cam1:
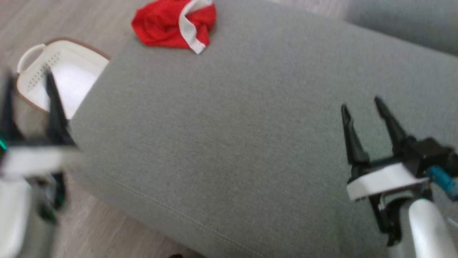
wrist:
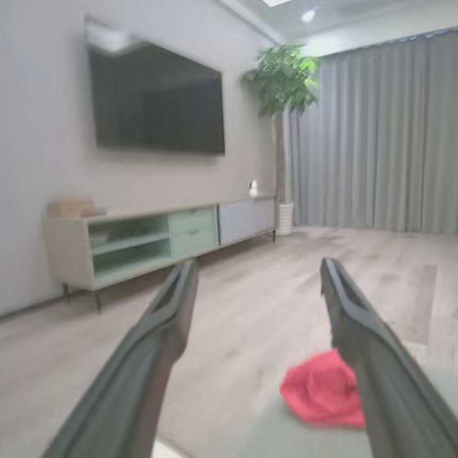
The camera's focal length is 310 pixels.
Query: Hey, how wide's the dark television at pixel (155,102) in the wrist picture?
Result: around 0.70 m
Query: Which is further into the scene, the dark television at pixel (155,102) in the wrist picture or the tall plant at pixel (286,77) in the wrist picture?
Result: the tall plant
